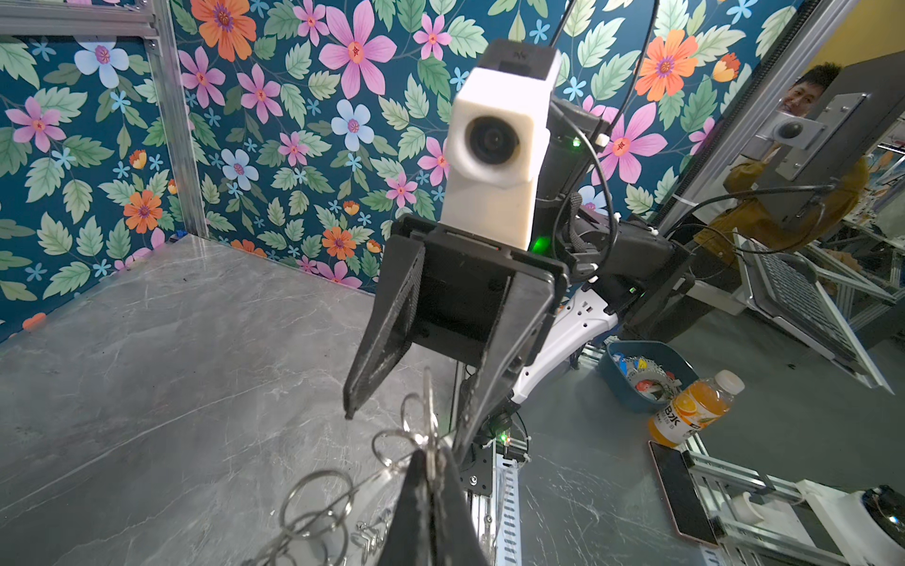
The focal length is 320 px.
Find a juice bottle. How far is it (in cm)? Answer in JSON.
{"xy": [702, 403], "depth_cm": 60.5}
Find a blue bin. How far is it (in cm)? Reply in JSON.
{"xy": [633, 348], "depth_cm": 81.0}
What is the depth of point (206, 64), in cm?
61.5
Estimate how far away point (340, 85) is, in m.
0.597
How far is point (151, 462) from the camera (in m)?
0.430
